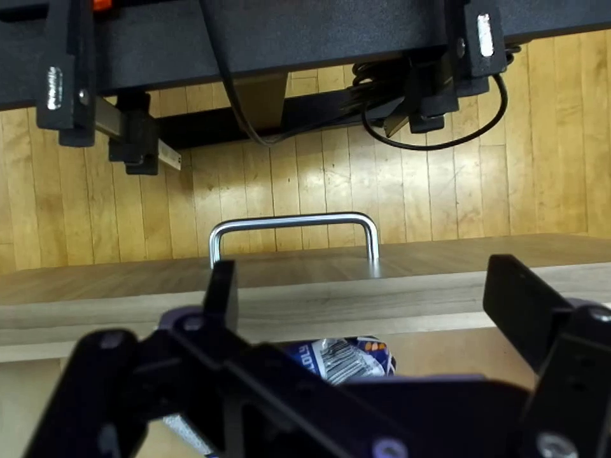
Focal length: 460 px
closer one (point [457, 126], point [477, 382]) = point [477, 382]
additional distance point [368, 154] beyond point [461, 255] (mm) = 750
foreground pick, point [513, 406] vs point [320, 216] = point [513, 406]
